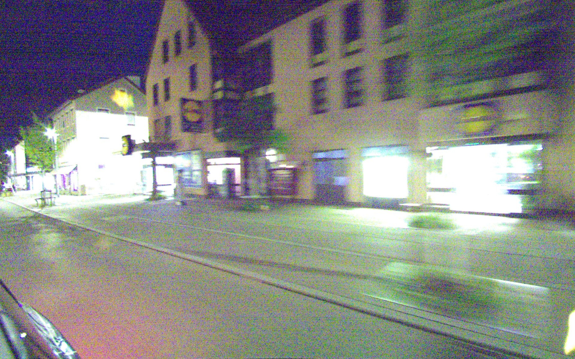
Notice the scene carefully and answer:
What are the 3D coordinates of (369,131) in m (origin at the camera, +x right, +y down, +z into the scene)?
(3.58, -1.91, 12.36)

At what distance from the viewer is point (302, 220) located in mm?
9122

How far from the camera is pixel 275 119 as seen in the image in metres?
16.2

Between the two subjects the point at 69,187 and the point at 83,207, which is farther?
the point at 69,187

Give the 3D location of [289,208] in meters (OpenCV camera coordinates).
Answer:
(0.27, 1.23, 12.83)

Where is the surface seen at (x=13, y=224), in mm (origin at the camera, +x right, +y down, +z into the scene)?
(-10362, 1712, 11500)

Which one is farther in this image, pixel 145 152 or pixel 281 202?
pixel 145 152

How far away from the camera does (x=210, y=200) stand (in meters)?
17.7

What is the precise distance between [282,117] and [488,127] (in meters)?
9.35

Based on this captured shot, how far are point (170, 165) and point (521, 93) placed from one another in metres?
20.4

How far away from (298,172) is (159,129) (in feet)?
45.4

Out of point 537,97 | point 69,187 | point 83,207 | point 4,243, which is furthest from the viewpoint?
point 69,187

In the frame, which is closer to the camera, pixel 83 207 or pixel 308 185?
pixel 308 185

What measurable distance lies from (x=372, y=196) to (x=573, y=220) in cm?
603

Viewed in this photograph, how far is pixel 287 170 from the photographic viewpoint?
49.5 feet

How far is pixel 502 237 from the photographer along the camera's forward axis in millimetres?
5957

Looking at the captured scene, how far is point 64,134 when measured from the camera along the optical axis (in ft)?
109

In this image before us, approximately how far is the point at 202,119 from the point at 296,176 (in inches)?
302

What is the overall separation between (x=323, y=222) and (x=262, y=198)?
5.08 meters

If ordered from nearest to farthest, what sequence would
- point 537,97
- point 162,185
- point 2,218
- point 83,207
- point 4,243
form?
point 4,243
point 537,97
point 2,218
point 83,207
point 162,185

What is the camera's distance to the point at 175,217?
1100 cm

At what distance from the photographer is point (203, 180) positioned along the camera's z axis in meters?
19.3

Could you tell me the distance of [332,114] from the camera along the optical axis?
13646 millimetres
